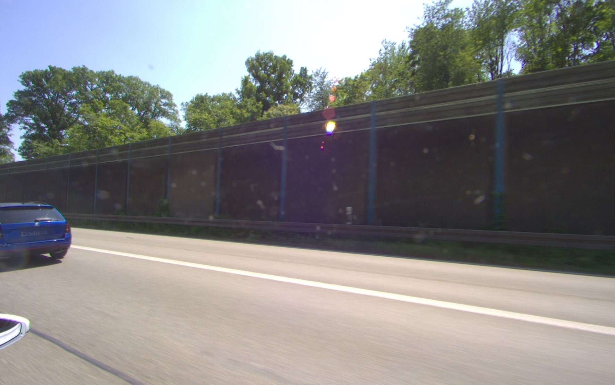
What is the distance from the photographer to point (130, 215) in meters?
18.8

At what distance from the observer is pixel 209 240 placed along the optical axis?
40.0 ft

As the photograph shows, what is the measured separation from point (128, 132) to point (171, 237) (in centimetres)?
4376

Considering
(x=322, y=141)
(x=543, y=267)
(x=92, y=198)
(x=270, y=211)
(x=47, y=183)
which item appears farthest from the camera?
(x=47, y=183)

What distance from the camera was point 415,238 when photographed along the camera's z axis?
9241 millimetres

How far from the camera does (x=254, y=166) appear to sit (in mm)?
14409

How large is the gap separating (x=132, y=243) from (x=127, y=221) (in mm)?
7745

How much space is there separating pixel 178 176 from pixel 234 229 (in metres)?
5.81

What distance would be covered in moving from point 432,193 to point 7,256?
1120 cm

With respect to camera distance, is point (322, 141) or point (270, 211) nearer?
point (322, 141)

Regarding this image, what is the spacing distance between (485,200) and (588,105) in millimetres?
3433

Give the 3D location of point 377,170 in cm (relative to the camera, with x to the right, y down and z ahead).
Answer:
(252, -96, 1133)

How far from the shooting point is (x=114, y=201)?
20570 millimetres

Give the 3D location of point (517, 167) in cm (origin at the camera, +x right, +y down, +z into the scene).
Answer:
(608, -85, 914)

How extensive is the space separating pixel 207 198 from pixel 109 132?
39088mm

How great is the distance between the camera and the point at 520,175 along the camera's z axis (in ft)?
29.9

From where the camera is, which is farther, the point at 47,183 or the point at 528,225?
the point at 47,183

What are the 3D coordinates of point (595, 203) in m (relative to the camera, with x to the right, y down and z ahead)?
(7.52, 0.14, 8.23)

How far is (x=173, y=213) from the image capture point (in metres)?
17.4

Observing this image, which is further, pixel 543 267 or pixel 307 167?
pixel 307 167

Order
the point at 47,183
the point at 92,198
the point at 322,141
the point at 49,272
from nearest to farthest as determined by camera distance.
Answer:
the point at 49,272, the point at 322,141, the point at 92,198, the point at 47,183

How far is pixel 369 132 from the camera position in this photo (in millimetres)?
11637

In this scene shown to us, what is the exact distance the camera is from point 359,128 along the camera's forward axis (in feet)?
38.9
